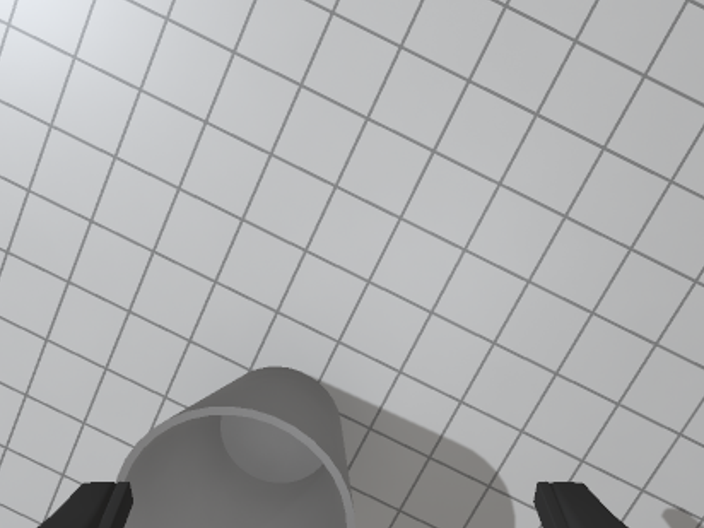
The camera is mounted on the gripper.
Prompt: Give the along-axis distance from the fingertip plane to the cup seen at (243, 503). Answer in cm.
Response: 14.6

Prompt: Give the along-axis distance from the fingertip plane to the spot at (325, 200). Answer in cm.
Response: 20.2

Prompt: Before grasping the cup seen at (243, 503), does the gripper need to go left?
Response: yes

